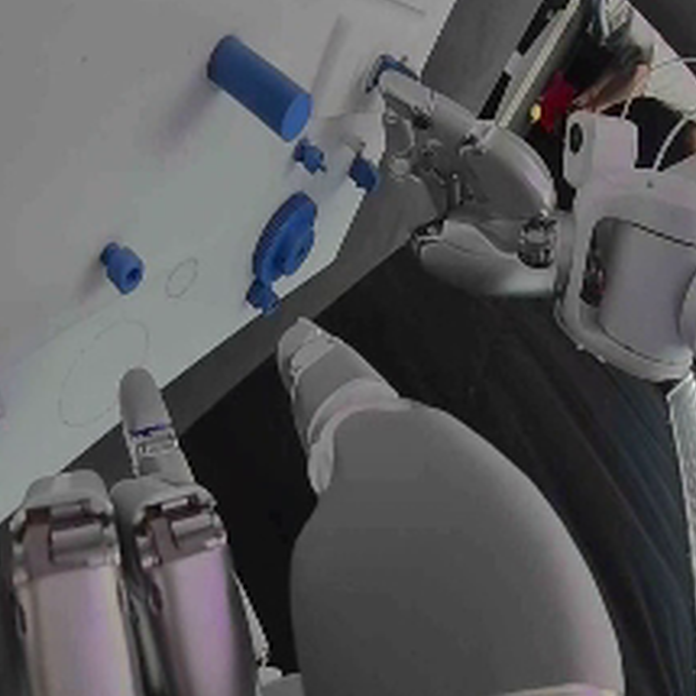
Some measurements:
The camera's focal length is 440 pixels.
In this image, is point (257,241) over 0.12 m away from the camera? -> yes
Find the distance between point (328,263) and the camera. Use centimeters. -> 47.3 cm
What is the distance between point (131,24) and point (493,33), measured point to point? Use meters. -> 0.517 m
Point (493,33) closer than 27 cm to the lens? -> no
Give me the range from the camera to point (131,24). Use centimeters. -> 10.5 cm
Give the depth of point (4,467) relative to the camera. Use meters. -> 0.168 m
